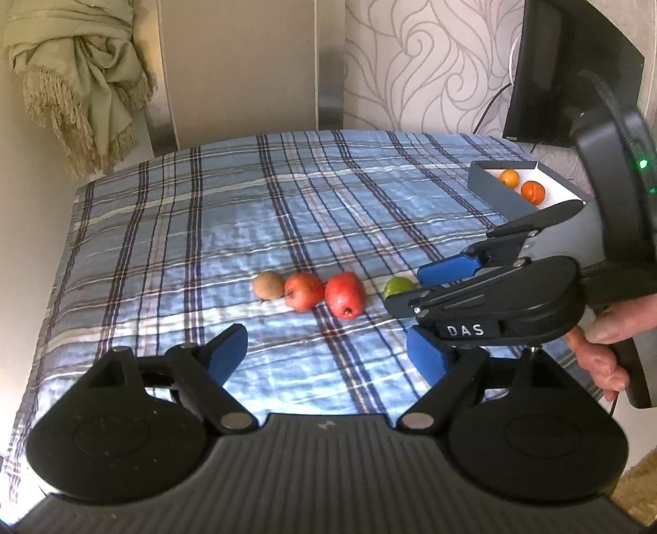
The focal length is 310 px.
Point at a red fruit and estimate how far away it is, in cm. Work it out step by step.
Position in the image: (345, 291)
Edges: (337, 275), (354, 317)
Span in pixels = sqrt((354 - 337)**2 + (317 - 275)**2) = 45 px
Physical span ~ 3.4 cm
Distance = focal length * physical span / span in pixels = 310 * 3.4 / 45 = 23.4 cm
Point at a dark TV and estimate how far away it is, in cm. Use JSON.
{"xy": [548, 102], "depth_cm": 61.9}
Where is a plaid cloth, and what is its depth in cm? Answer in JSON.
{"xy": [169, 240], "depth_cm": 31.0}
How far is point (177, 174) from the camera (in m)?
0.40
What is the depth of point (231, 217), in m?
0.34
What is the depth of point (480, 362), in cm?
8.2
